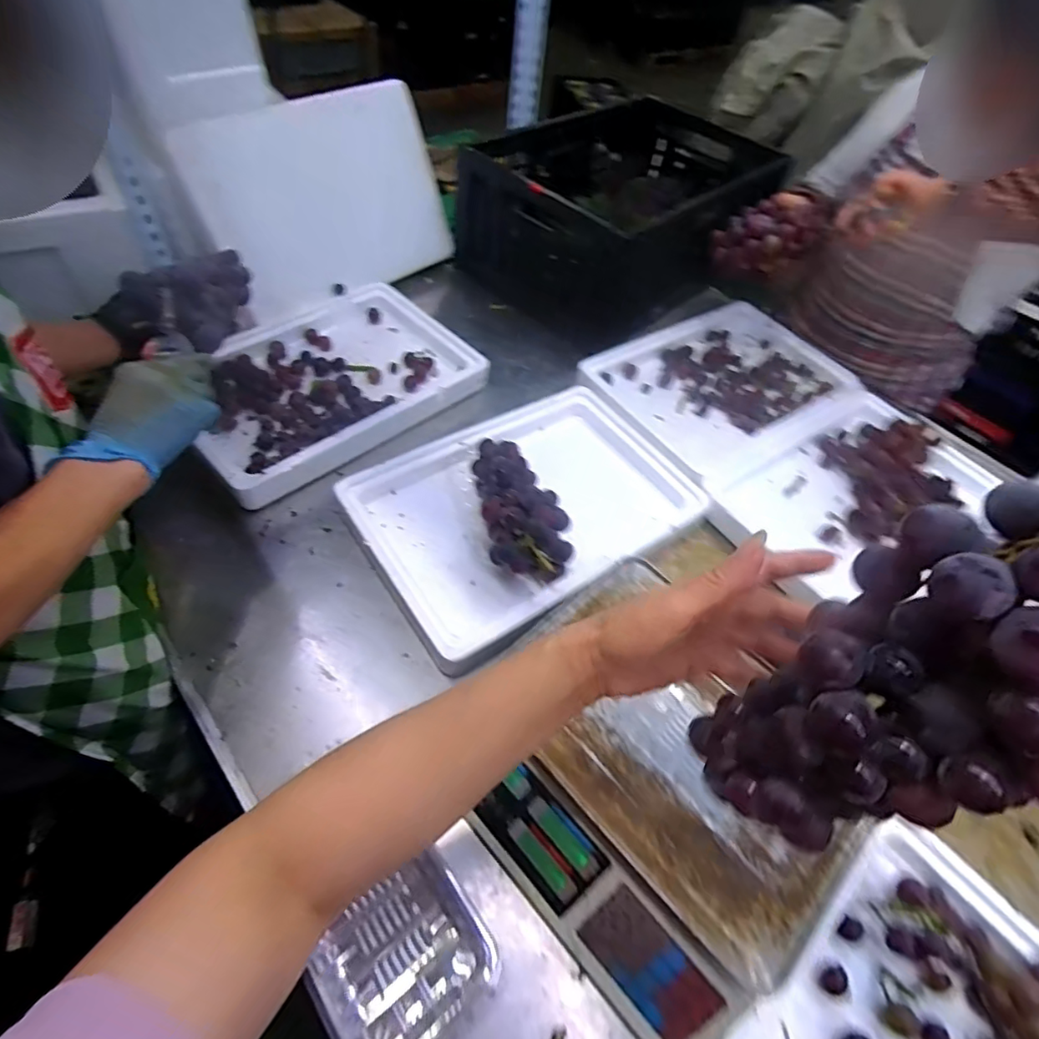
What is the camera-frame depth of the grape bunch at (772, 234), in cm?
94.7
